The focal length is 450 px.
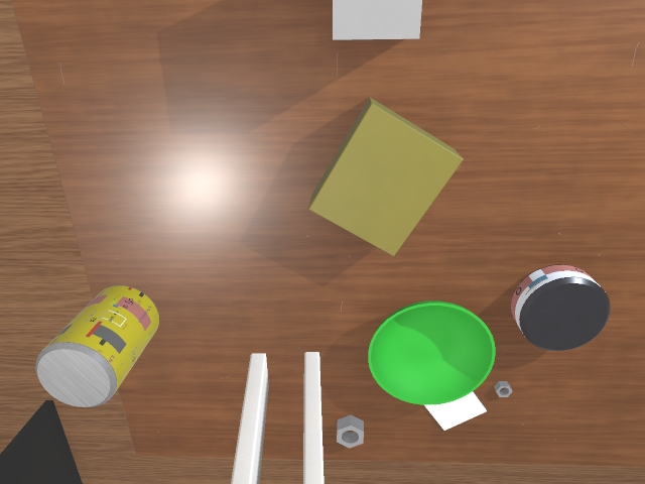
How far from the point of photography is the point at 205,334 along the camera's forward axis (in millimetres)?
516

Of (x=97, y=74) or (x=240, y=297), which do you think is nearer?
(x=97, y=74)

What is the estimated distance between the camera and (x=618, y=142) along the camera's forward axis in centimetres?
40.6

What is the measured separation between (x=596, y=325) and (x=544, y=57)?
0.256m

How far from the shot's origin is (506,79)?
0.390 m

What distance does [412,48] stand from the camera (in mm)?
385

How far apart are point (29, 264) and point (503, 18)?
168.4 centimetres

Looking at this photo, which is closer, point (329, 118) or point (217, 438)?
point (329, 118)

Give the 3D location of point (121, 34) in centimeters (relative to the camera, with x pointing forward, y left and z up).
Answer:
(39.3, 17.4, 17.9)

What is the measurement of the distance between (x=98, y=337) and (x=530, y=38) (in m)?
0.456

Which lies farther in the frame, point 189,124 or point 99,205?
point 99,205

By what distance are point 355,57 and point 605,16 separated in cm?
20.3

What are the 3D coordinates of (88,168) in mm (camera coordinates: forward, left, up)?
(444, 229, 71)

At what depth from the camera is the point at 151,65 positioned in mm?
402

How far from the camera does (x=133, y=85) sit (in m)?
0.409

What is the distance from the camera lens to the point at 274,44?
1.277 feet

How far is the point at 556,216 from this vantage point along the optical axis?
0.437 metres
